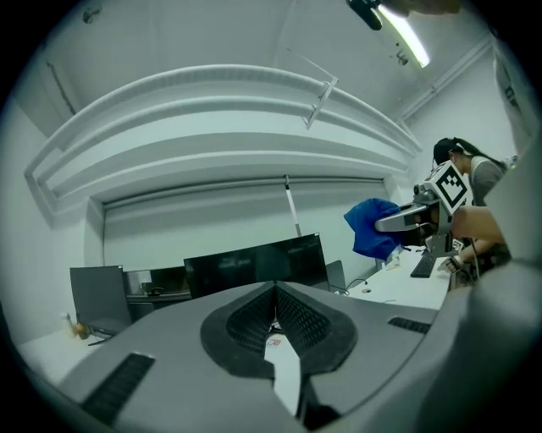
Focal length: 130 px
The 3D distance between the cloth located at (373, 228) and the monitor located at (255, 266) comes to 46.3 cm.
The cloth located at (373, 228) sits 22.5 cm from the camera.
The monitor located at (255, 266) lies at roughly 53.5 cm from the camera.
The z-distance from the camera to pixel (279, 312) is 9.7 cm.
Looking at pixel (222, 156) and pixel (268, 211), what sits nearer the lens is pixel (222, 156).
In this photo, of pixel (308, 232) and pixel (273, 132), the one closer to the camera is pixel (273, 132).
The camera sees pixel (260, 197) at a depth of 111.7 cm.
